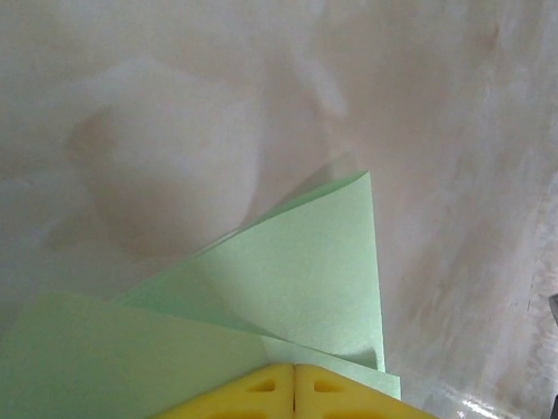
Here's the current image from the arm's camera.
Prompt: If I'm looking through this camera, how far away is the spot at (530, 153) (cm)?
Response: Approx. 19.1 cm

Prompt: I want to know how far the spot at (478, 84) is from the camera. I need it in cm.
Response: Approx. 14.1 cm

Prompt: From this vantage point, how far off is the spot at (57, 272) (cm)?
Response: Approx. 5.9 cm

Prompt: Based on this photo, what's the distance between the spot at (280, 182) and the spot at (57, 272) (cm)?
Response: Approx. 4.2 cm

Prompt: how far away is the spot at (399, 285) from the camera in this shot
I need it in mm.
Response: Approx. 125 mm

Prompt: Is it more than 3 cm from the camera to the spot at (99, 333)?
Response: Yes

